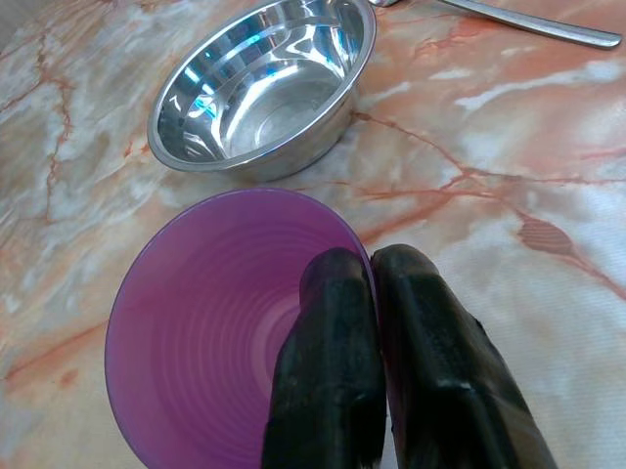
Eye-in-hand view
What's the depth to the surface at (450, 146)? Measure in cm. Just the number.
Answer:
20.3
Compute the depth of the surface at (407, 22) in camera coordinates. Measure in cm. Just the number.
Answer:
26.5
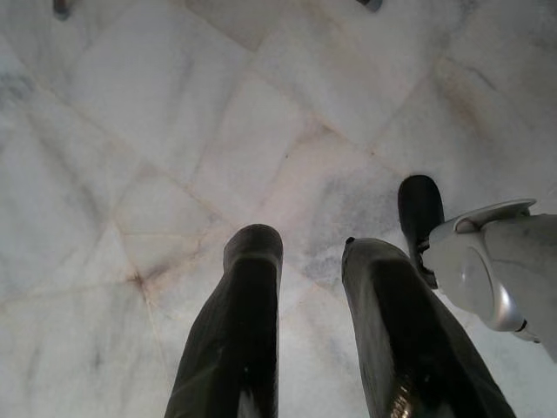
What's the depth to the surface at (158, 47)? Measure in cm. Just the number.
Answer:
70.4
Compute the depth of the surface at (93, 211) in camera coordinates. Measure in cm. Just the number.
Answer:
76.0
